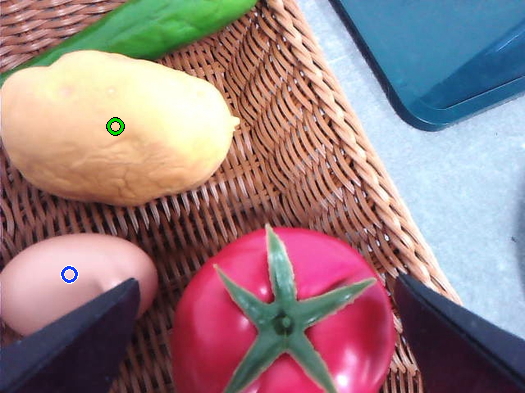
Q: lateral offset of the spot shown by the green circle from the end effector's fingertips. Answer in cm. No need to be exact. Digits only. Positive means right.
-6
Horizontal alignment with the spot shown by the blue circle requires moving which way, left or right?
left
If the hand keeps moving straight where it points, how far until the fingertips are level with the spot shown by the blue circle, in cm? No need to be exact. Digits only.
2
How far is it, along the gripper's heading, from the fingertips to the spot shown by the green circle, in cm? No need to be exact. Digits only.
4
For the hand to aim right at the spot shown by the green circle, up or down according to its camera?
up
